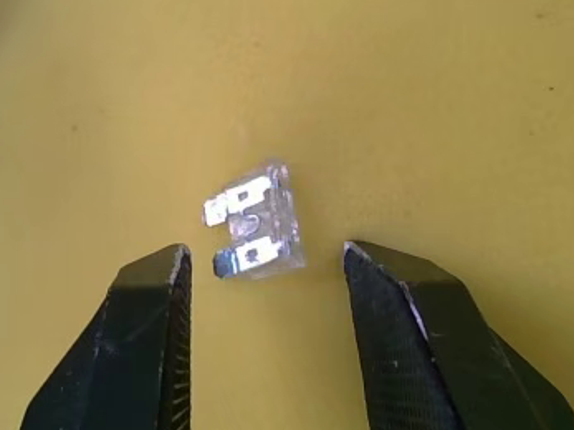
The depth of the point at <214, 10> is 13.5 centimetres.
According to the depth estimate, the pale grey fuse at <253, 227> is 11.4 centimetres from the camera.
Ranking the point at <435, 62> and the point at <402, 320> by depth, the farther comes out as the point at <435, 62>.
